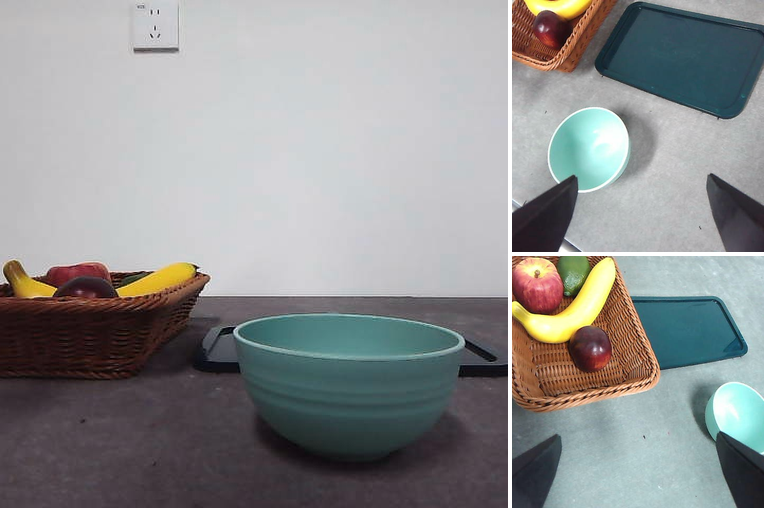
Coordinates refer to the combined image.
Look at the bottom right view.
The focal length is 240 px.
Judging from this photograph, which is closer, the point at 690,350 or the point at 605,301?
the point at 605,301

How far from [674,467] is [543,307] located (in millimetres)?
304

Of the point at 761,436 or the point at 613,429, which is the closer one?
the point at 613,429

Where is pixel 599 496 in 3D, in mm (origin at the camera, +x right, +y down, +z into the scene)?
(-49, 147, 309)

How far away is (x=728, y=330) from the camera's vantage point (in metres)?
0.544

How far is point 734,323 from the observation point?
558 millimetres

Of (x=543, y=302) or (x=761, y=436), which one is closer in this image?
(x=543, y=302)

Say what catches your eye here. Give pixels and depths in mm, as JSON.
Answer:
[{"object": "banana", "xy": [573, 308], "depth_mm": 353}, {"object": "counter", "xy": [626, 429], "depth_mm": 359}, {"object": "basket", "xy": [641, 368], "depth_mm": 363}, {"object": "plum", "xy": [590, 349], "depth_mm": 319}]

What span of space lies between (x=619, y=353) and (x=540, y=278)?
0.154 m

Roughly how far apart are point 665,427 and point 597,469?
0.124 metres

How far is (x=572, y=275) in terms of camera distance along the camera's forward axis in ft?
1.238

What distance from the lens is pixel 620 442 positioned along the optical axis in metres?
0.348

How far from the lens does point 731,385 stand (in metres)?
0.409

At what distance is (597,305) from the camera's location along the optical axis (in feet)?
1.207

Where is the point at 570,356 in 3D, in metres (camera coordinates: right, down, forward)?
(-0.104, -0.039, 0.370)

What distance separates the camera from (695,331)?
0.503 m

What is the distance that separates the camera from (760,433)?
40.3 centimetres

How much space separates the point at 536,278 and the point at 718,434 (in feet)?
1.053
